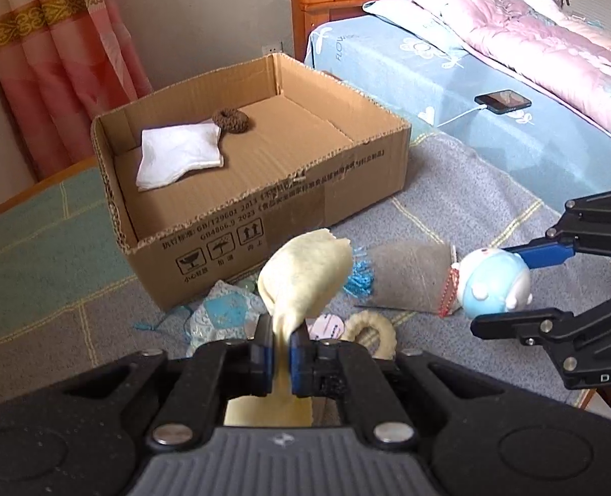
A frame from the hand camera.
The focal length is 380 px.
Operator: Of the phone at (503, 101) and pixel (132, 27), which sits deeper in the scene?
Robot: pixel (132, 27)
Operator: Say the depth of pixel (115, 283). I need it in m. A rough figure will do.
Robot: 0.30 metres
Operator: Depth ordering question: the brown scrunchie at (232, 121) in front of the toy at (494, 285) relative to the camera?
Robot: no
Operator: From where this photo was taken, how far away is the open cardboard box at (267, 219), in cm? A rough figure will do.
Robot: 27 centimetres
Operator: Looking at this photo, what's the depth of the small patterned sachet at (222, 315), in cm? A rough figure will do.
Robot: 26 centimetres
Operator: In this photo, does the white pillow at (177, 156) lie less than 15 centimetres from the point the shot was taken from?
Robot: no
